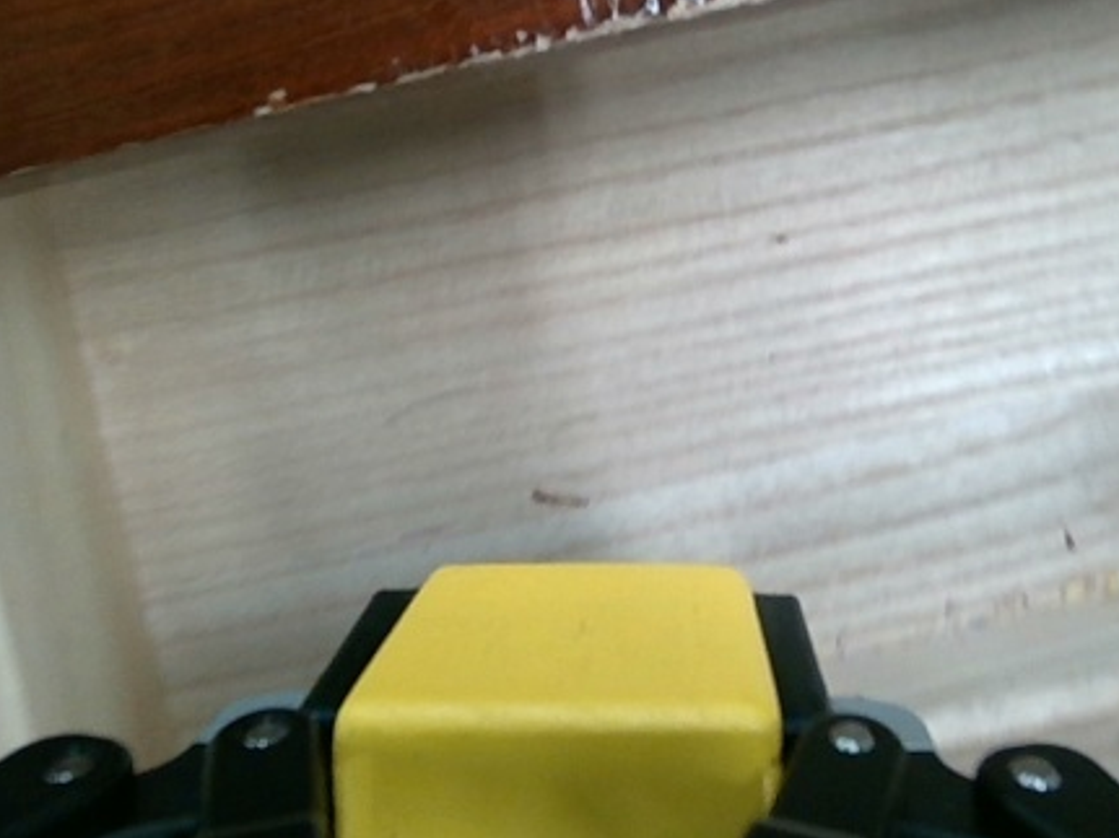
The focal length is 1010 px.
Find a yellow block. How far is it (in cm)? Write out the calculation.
Pixel: (556, 735)
Opposite edges: (336, 734), (780, 734)
Size in the image = 780 − 336 = 444 px
True size ≈ 4.9 cm
Depth = focal length × true size / size in the image = 1010 × 4.9 / 444 = 11.1 cm
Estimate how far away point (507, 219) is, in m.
0.259
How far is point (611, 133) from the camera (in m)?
0.258
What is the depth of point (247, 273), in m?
0.259
